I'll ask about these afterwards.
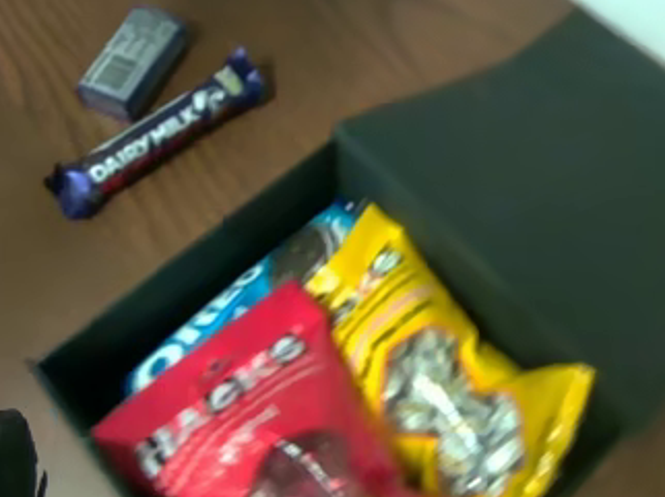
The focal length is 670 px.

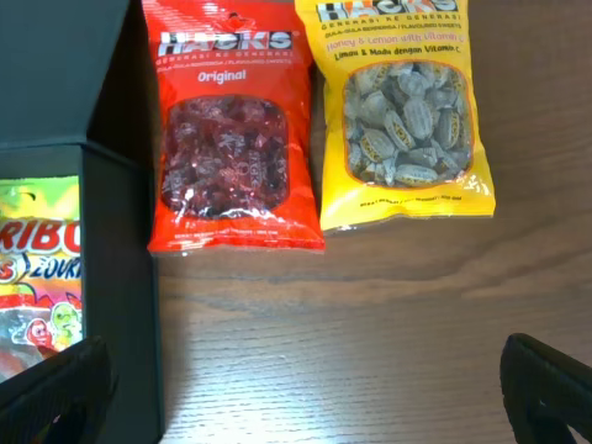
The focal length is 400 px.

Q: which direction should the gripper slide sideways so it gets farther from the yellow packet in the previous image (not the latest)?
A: Left
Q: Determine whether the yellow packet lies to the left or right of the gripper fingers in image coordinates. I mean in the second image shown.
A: Right
